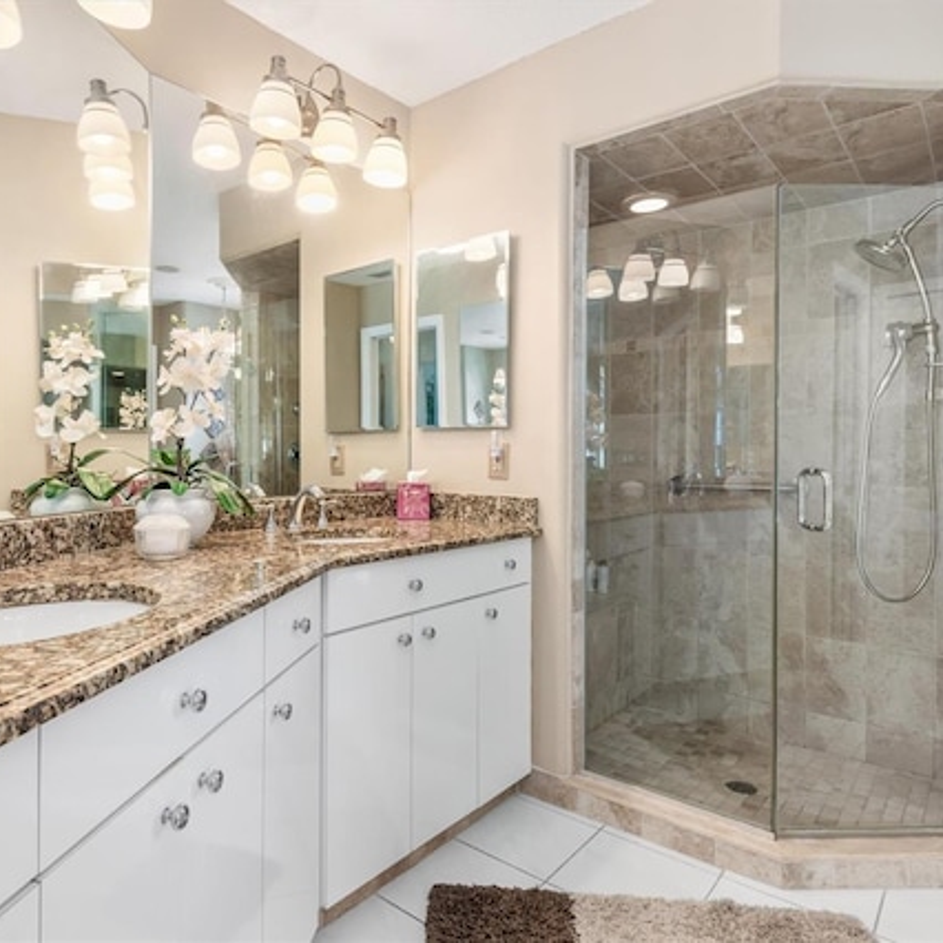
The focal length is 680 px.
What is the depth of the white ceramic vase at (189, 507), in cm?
175.5
